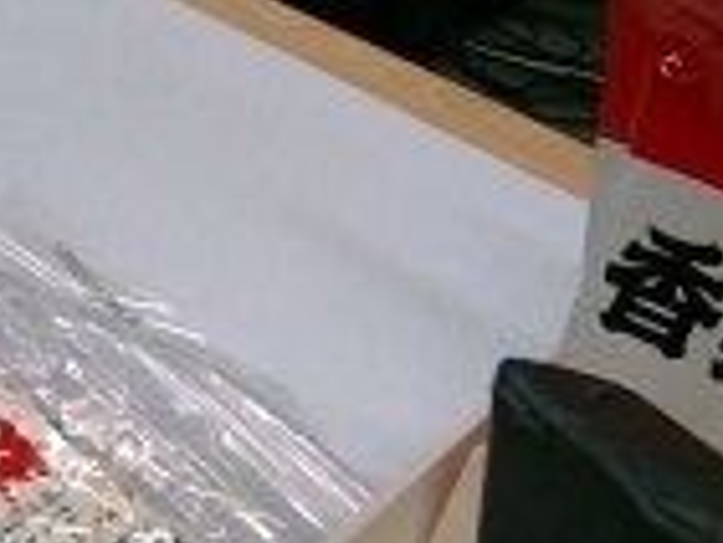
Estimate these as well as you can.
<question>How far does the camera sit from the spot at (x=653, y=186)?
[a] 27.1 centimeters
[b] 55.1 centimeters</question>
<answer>[a] 27.1 centimeters</answer>
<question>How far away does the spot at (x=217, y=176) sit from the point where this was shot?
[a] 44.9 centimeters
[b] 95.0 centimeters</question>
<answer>[a] 44.9 centimeters</answer>
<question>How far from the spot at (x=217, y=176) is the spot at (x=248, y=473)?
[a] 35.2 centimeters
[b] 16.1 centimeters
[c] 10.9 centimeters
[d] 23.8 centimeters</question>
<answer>[b] 16.1 centimeters</answer>
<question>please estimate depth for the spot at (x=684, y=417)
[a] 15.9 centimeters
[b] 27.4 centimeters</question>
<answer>[b] 27.4 centimeters</answer>
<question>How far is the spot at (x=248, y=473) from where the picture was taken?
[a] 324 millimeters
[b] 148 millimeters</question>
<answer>[a] 324 millimeters</answer>
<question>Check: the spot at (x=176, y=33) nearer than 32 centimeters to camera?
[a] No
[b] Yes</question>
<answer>[a] No</answer>
